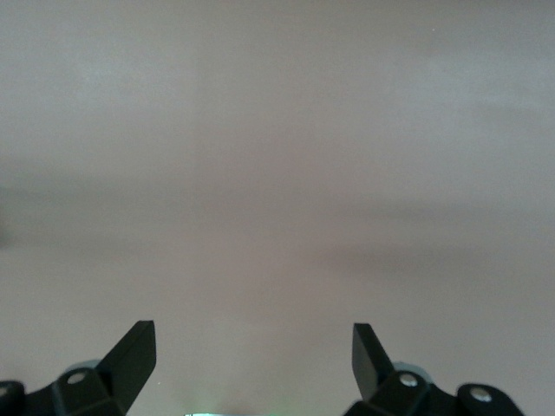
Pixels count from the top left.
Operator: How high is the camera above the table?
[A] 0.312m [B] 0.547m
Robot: B
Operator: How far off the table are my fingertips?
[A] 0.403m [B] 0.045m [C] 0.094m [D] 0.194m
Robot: A
